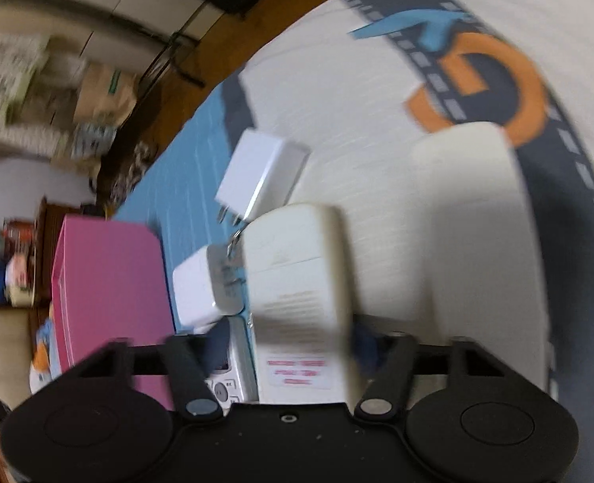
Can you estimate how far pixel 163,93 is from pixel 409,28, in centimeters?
156.6 cm

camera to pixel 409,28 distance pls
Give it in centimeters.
12.4 cm

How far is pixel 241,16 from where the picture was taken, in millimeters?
987 mm

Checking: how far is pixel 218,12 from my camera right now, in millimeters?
1081 mm

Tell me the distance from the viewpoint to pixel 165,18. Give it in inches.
38.6 in

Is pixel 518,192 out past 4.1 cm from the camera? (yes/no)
yes

